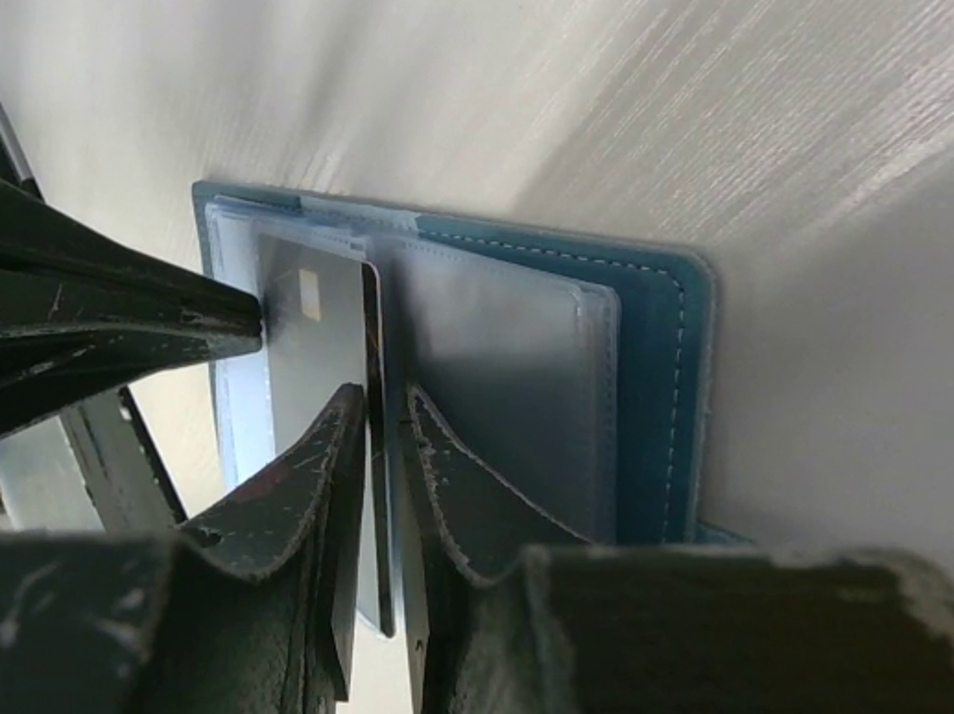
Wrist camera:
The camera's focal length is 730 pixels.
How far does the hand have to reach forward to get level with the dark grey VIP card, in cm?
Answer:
2.4
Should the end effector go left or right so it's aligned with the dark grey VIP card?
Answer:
left
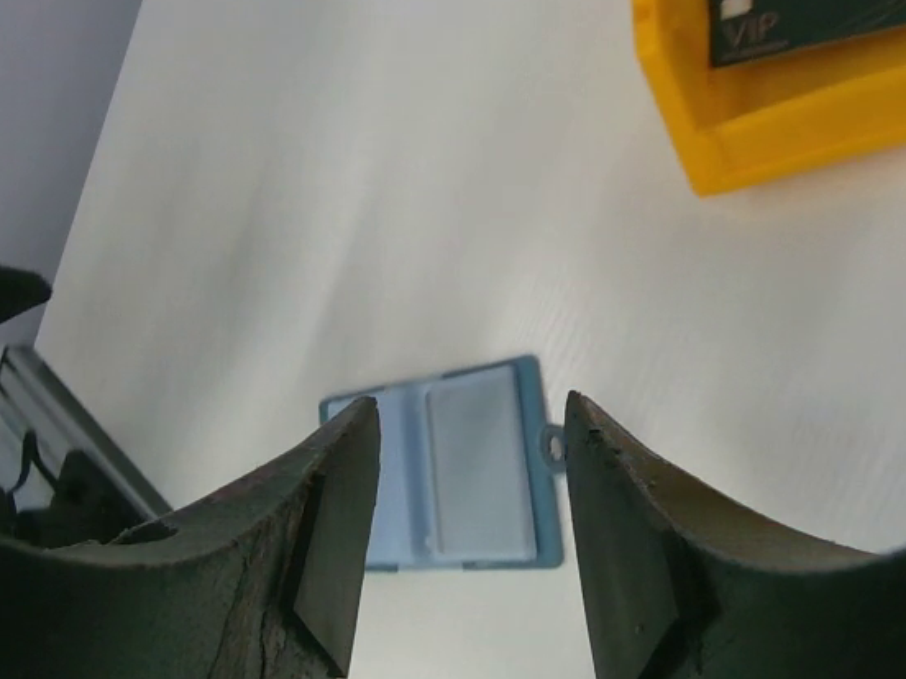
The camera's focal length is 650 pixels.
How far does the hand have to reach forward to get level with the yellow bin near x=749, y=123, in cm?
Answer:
13.1
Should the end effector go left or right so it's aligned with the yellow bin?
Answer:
right
